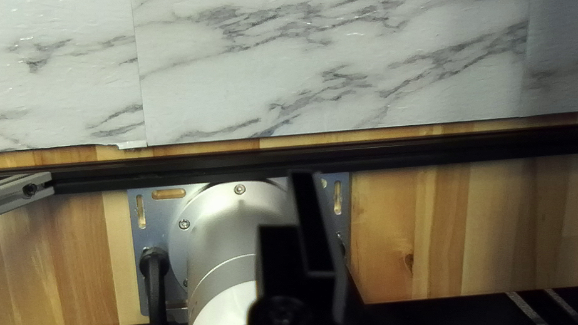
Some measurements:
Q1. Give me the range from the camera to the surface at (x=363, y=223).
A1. ~582mm.

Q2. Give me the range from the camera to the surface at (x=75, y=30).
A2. ~487mm.

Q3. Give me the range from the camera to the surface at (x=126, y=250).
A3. ~559mm.

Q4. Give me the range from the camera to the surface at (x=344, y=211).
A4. ~575mm.

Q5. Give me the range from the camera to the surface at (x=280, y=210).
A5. ~489mm.

